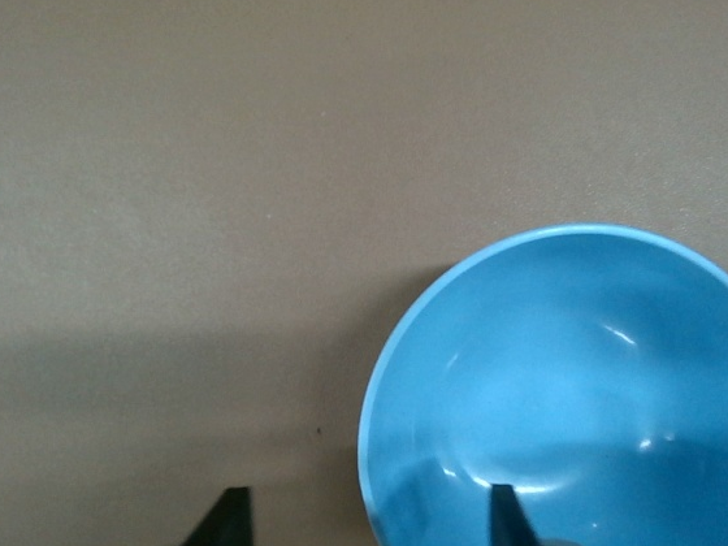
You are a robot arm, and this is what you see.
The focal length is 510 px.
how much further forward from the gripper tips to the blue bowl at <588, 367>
The gripper's remaining advance to be level with the blue bowl at <588, 367> is 1.4 in.

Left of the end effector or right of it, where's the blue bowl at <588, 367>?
With respect to the fingers, the blue bowl at <588, 367> is located on the right.

